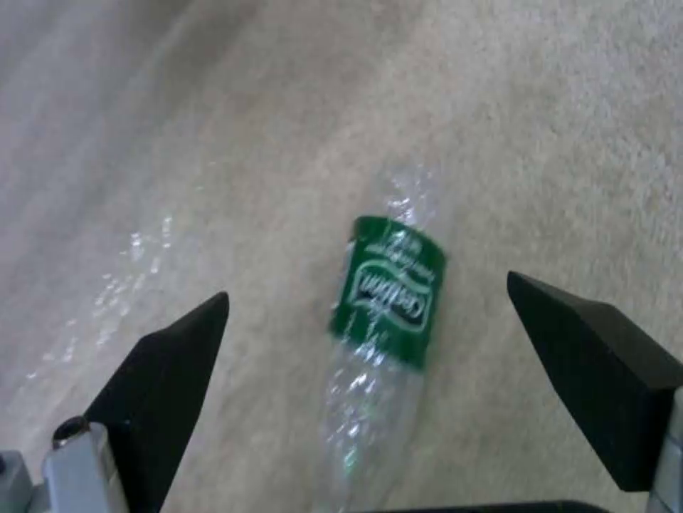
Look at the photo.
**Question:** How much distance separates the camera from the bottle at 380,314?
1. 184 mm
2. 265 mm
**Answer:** 1.

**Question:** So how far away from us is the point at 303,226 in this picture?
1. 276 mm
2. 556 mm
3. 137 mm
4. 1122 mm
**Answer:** 1.

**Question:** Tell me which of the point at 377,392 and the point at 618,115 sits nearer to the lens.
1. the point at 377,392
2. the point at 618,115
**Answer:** 1.

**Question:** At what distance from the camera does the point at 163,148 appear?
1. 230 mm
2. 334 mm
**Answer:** 2.

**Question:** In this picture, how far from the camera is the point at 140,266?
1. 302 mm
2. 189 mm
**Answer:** 1.

